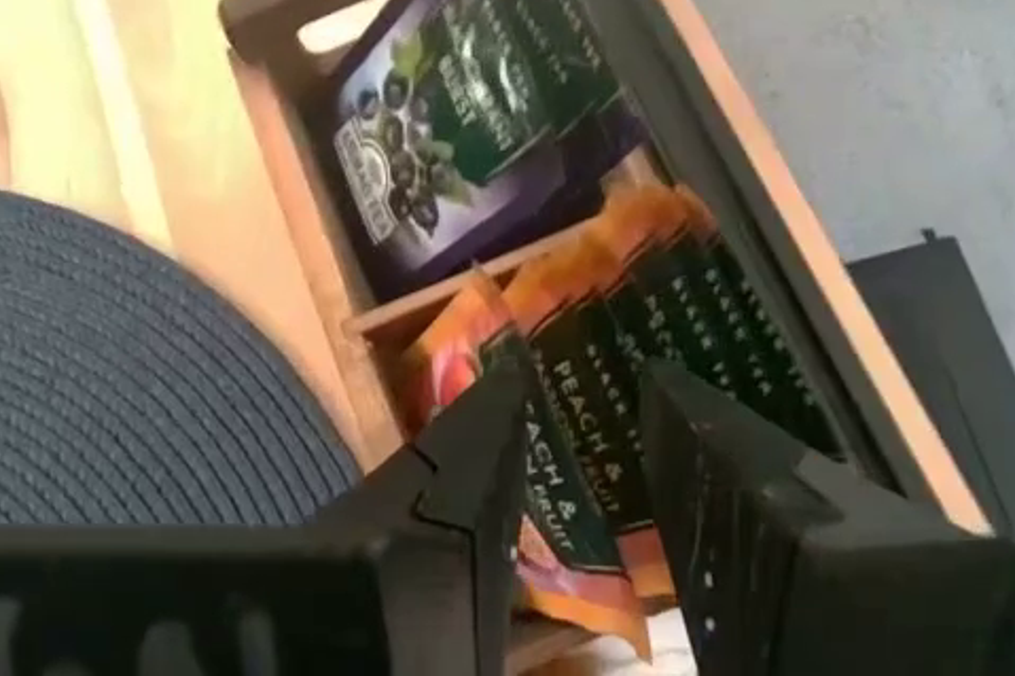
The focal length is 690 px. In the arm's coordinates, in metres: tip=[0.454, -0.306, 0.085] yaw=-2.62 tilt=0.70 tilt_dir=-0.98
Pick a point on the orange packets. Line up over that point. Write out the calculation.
Orange packets: at (594, 412)
Spot straight below the gripper: (579, 426)
Error right in the picture ≈ 0.002 m
Error up in the picture ≈ 0.002 m
Picture right, in the arm's axes = (cos(yaw), sin(yaw)) = (cos(-2.62), sin(-2.62)) = (-0.867, -0.498)
Picture up, in the arm's axes = (-sin(yaw), cos(yaw)) = (0.498, -0.867)
Move = error right · picture right + error up · picture up = 0.002 · (-0.867, -0.498) + 0.002 · (0.498, -0.867) = (-0.001, -0.003) m
Goal = tip + move = (0.454, -0.306) + (-0.001, -0.003) = (0.453, -0.309) m
Distance to move = √((-0.001)² + (-0.003)²) = 0.003 m
Lined up before the move (within 0.02 m)? 0.003 < 0.02, so yes
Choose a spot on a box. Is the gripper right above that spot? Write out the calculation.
Box: at (291, 111)
Spot straight below the gripper: (579, 426)
Error right in the picture ≈ -0.072 m
Error up in the picture ≈ 0.084 m
Picture right, in the arm's axes = (cos(yaw), sin(yaw)) = (cos(-2.62), sin(-2.62)) = (-0.867, -0.498)
Picture up, in the arm's axes = (-sin(yaw), cos(yaw)) = (0.498, -0.867)
Move = error right · picture right + error up · picture up = -0.072 · (-0.867, -0.498) + 0.084 · (0.498, -0.867) = (0.104, -0.037) m
Goal = tip + move = (0.454, -0.306) + (0.104, -0.037) = (0.558, -0.343) m
Distance to move = √(0.104² + (-0.037)²) = 0.110 m
Lined up (within 0.02 m)? 0.110 ≥ 0.02, so no
